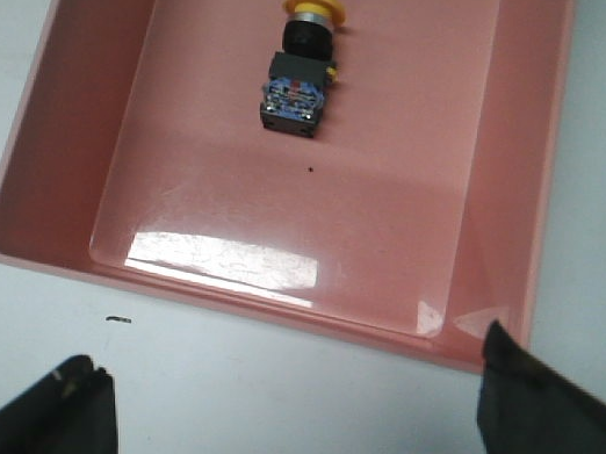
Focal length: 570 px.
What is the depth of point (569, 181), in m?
0.354
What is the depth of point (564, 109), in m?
0.361
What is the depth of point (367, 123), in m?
0.358
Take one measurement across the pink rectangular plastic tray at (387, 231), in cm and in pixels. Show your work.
True size ≈ 23.5 cm
Edge pixels: (23, 102), (549, 174)
Size in pixels = sqrt((549 - 23)^2 + (174 - 102)^2) = 531 px
